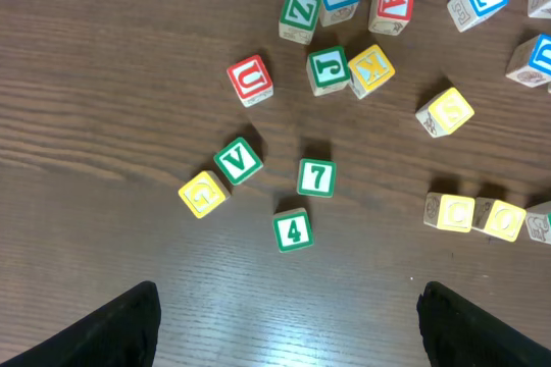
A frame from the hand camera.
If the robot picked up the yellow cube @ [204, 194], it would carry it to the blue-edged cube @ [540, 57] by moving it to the right in the frame.
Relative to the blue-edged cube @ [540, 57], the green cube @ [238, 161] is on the left in the image.
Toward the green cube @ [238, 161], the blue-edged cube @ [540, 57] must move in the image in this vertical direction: down.
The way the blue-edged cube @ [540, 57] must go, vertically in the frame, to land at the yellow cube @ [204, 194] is down.
